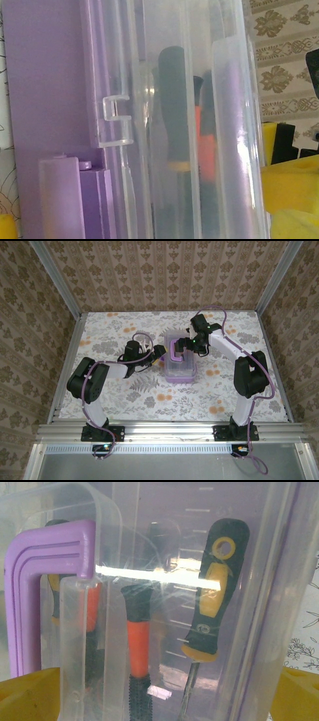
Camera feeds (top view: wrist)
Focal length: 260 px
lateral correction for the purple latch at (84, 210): left
